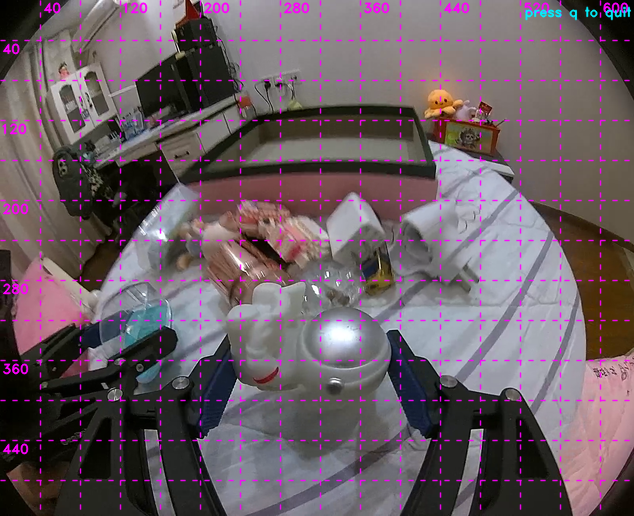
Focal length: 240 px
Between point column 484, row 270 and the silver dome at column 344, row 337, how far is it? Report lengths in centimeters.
14.8 cm

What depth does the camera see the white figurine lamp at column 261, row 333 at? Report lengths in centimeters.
8.7 cm

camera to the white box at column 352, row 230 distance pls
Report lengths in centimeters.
17.0 cm

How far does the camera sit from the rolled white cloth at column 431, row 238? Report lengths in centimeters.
14.4 cm

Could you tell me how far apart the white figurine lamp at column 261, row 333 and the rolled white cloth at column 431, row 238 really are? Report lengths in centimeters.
12.1 cm

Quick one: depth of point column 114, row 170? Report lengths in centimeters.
123.1 cm

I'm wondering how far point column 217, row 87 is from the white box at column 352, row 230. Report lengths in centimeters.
141.6 cm

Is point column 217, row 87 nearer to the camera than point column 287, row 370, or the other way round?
point column 287, row 370

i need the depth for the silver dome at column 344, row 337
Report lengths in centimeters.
9.1 cm

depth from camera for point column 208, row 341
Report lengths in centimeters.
16.6 cm

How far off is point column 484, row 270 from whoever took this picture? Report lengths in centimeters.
16.3 cm

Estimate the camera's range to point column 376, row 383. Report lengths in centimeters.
8.7 cm

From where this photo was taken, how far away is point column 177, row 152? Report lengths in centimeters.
102.6 cm

